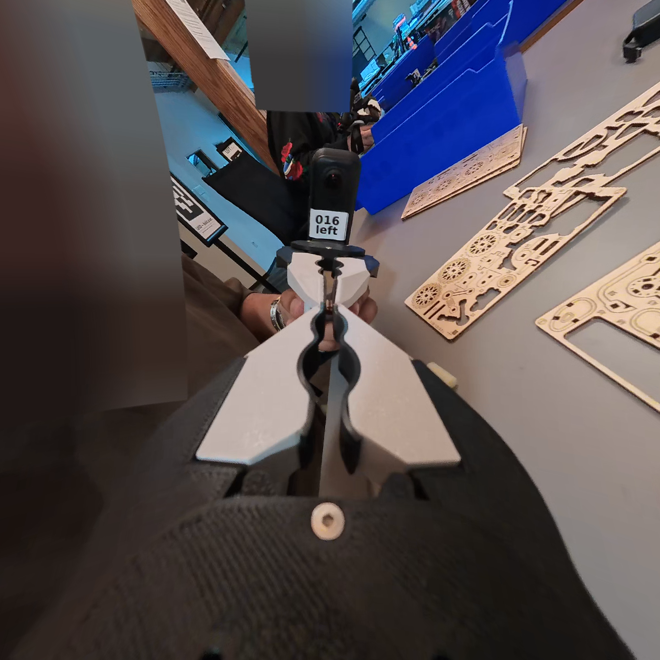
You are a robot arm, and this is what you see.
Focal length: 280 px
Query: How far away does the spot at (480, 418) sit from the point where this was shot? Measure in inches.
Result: Estimated at 2.9 in.
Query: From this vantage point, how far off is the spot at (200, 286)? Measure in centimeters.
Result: The camera is 35.4 cm from the spot at (200, 286).
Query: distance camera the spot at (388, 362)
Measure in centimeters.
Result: 9.3 cm.
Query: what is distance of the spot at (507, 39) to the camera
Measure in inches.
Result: About 13.8 in from the camera.
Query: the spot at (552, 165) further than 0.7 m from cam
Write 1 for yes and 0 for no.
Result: 0
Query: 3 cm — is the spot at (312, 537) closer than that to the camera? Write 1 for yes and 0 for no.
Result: 0
